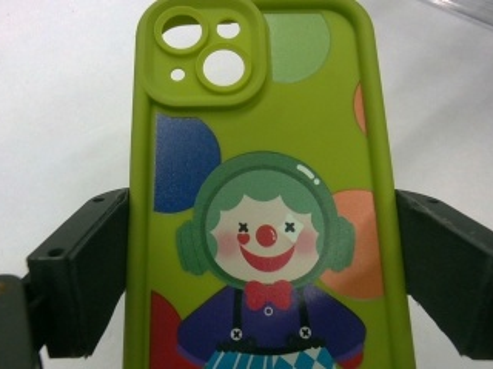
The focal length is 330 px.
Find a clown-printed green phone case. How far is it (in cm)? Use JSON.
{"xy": [267, 288], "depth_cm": 8.1}
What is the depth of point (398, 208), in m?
0.084
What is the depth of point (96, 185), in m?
0.184
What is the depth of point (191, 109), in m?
0.088
